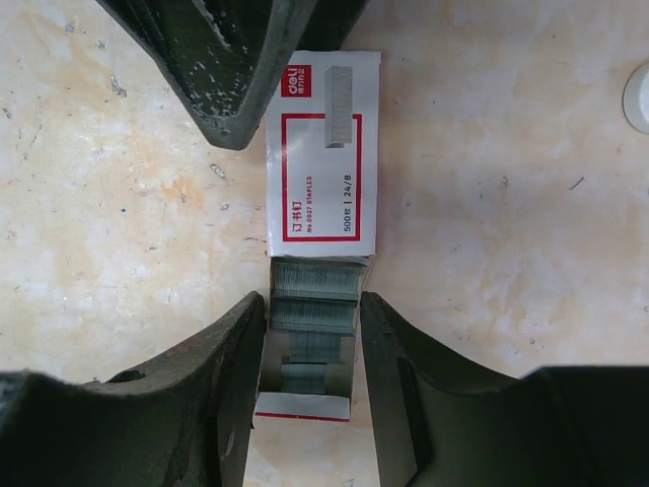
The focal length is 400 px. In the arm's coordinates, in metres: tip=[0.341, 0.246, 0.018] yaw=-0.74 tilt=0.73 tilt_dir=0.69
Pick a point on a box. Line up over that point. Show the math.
Box: at (322, 109)
Going straight down, the gripper lands at: (314, 300)
Error right in the picture ≈ 0.002 m
Error up in the picture ≈ 0.068 m
Picture right, in the arm's axes = (cos(yaw), sin(yaw)) = (cos(-0.74), sin(-0.74)) = (0.738, -0.674)
Picture up, in the arm's axes = (-sin(yaw), cos(yaw)) = (0.674, 0.738)
Move = error right × picture right + error up × picture up = 0.002 × (0.738, -0.674) + 0.068 × (0.674, 0.738) = (0.047, 0.049) m
New position = tip + move = (0.341, 0.246) + (0.047, 0.049) = (0.388, 0.295) m
Length of the move = √(0.047² + 0.049²) = 0.068 m
Lined up before the move (within 0.02 m)? 0.068 ≥ 0.02, so no
